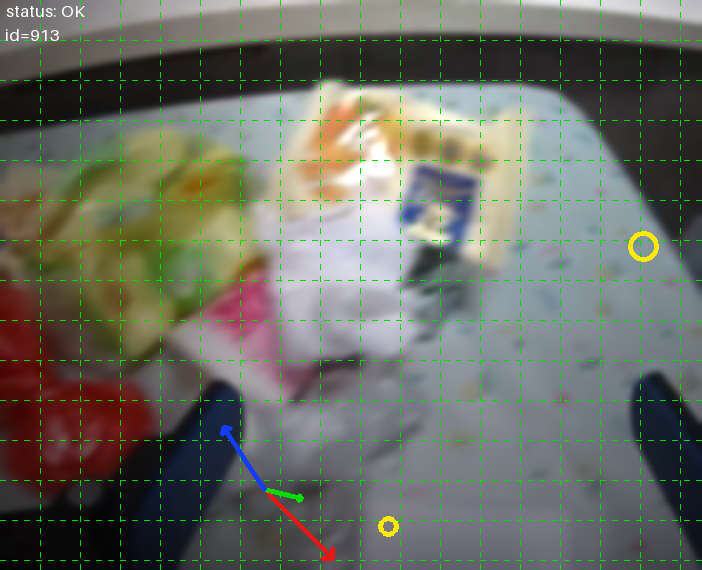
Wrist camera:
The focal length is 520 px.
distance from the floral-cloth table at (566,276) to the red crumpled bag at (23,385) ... 34.0 cm
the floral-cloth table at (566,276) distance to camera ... 33.2 cm
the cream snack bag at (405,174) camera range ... 28.5 cm
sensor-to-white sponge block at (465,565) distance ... 20.2 cm
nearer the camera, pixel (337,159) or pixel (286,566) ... Pixel (286,566)
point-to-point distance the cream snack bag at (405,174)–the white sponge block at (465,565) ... 20.4 cm
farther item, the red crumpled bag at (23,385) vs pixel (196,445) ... The red crumpled bag at (23,385)
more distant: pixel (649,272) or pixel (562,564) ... Pixel (649,272)
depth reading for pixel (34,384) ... 24.0 cm
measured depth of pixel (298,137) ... 29.9 cm
